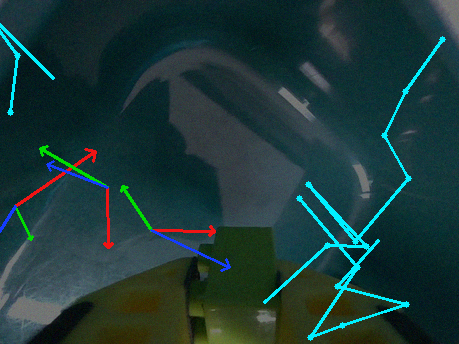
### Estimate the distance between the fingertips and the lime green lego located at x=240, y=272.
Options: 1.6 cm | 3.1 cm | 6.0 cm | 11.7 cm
1.6 cm

